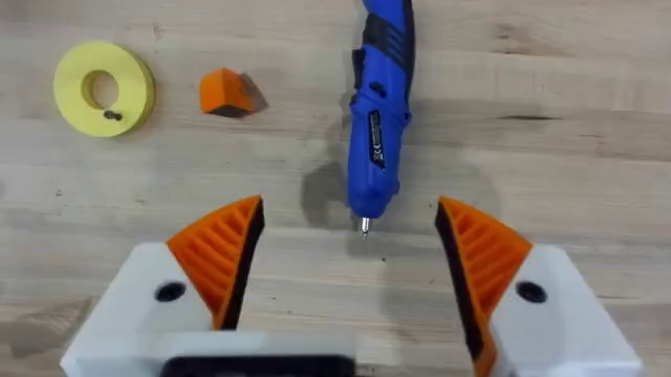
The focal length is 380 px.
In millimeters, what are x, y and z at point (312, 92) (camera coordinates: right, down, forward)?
(-26, -87, 370)

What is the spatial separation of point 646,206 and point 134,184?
1.662 ft

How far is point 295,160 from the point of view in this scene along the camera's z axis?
0.378 meters

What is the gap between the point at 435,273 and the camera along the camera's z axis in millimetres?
388

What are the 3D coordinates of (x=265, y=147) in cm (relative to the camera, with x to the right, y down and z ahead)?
(-7.3, -3.5, 37.7)

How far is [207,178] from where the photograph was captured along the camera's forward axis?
0.383 metres

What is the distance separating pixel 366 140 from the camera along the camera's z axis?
33.2cm

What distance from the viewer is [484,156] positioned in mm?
373

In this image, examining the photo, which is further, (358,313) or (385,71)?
(358,313)

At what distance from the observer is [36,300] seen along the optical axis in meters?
0.404

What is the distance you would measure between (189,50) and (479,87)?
280 millimetres

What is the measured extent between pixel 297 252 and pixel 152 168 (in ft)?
0.550

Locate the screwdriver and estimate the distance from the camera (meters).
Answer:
[379, 115], 0.329 meters

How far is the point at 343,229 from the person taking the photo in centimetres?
38.5

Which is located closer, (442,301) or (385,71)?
(385,71)

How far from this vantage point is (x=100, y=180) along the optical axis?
0.386m

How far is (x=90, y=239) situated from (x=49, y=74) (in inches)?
6.59
